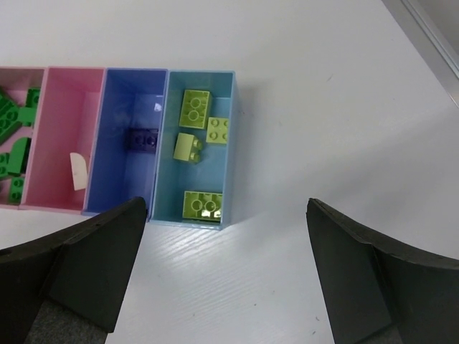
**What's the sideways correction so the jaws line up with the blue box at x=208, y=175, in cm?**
To line the gripper up with the blue box at x=208, y=175, it needs to move 3 cm to the left.

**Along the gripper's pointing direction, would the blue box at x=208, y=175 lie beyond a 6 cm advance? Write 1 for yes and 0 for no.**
1

